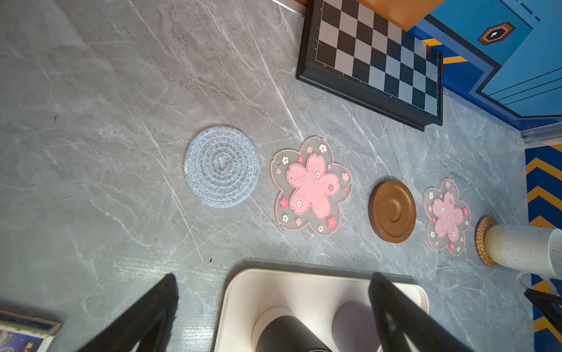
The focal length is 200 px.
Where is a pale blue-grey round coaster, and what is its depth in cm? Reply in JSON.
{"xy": [221, 165], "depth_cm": 27.8}
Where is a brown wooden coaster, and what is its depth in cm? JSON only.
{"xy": [391, 201], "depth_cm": 37.6}
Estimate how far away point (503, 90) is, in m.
0.492
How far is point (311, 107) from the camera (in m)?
0.345
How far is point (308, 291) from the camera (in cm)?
30.4
